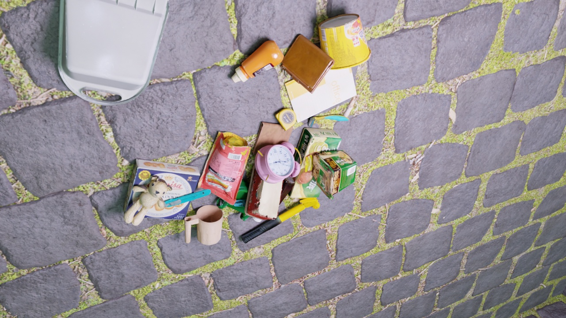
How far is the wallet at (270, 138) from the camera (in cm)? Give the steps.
Edges: (264, 121), (255, 154)
True size across the line of sight: about 10.4 cm
Size in pixels = sqrt((264 - 255)^2 + (154 - 121)^2) = 34 px
Focal length: about 410 px
Distance = focal length * true size / size in pixels = 410 * 10.4 / 34 = 125.4 cm
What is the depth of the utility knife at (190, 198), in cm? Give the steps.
Edges: (164, 204), (210, 191)
True size across the line of sight: about 14.2 cm
Size in pixels = sqrt((210 - 164)^2 + (204 - 191)^2) = 48 px
Distance = focal length * true size / size in pixels = 410 * 14.2 / 48 = 121.3 cm
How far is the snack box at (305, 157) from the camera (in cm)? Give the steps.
Edges: (324, 128), (299, 198)
True size across the line of sight: about 24.1 cm
Size in pixels = sqrt((324 - 299)^2 + (198 - 128)^2) = 74 px
Distance = focal length * true size / size in pixels = 410 * 24.1 / 74 = 133.5 cm
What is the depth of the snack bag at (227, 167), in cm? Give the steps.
Edges: (238, 135), (215, 195)
True size across the line of sight: about 19.0 cm
Size in pixels = sqrt((238 - 215)^2 + (195 - 135)^2) = 64 px
Distance = focal length * true size / size in pixels = 410 * 19.0 / 64 = 121.7 cm
